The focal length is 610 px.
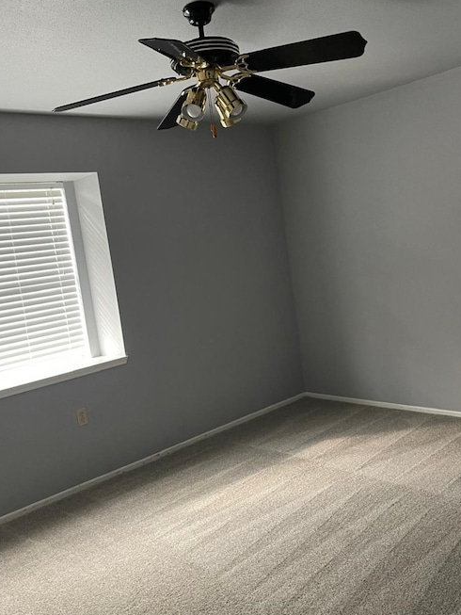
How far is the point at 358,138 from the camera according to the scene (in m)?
4.38

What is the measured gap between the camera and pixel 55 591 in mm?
2639

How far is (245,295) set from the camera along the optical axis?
15.6ft

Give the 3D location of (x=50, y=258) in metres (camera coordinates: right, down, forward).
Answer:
(-1.19, -0.32, 3.96)

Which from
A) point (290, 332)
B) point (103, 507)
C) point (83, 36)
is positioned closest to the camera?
point (83, 36)

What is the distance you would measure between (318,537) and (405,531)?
0.39 m

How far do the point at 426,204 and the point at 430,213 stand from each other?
0.21 ft

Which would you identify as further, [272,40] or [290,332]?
[290,332]

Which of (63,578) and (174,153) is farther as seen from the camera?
(174,153)

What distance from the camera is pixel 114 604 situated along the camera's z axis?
8.18 ft

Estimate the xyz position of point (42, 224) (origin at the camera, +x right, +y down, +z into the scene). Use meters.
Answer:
(-1.23, -0.54, 3.93)

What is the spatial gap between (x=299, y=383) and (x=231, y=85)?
3293 mm

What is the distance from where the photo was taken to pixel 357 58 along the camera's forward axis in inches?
131

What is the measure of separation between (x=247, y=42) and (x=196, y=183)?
1.71m

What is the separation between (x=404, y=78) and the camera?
388 cm

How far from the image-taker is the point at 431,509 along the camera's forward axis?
295 centimetres

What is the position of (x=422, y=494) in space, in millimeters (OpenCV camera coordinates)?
(968, 942, 3106)

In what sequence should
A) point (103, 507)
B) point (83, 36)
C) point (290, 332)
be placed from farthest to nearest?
point (290, 332) > point (103, 507) > point (83, 36)

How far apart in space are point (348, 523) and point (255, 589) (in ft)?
2.13

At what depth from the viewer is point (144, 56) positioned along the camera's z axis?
2767mm

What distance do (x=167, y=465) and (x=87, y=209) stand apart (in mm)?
1771

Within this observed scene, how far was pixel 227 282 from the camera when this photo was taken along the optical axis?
4622mm

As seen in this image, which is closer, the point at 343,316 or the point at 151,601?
the point at 151,601
